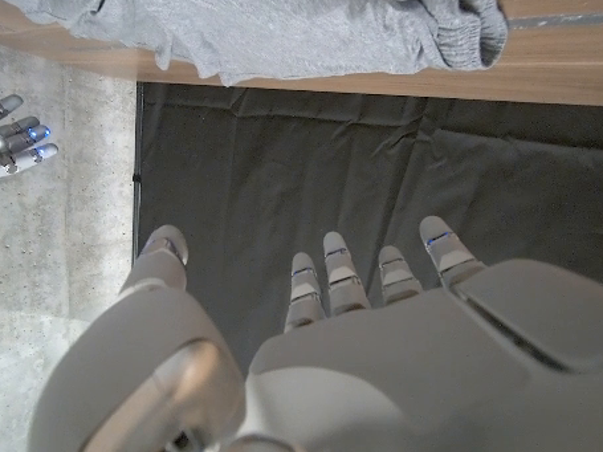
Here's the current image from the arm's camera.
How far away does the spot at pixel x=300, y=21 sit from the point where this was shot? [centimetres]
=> 27.2
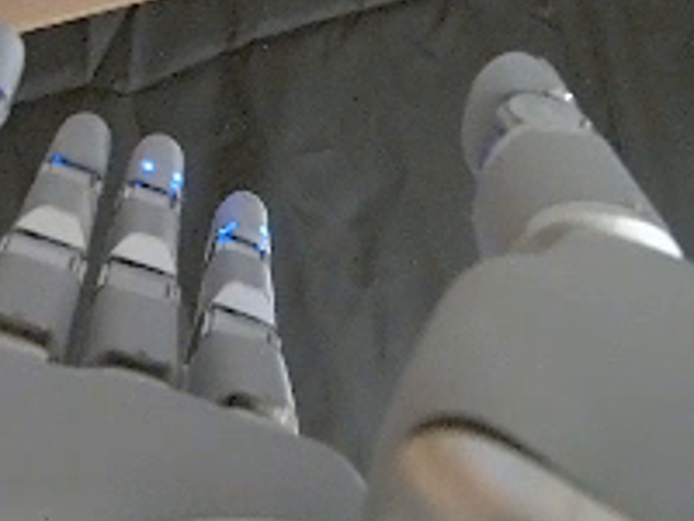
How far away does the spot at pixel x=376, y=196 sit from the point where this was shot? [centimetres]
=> 61.9
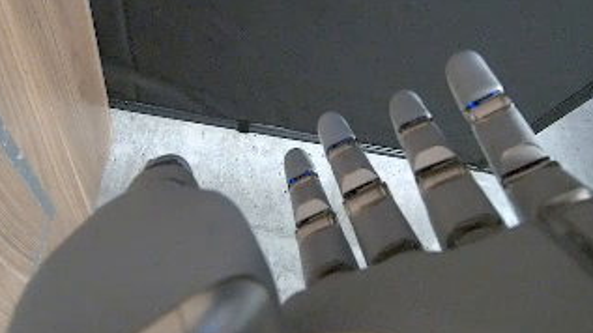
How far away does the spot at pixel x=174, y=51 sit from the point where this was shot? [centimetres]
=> 64.2
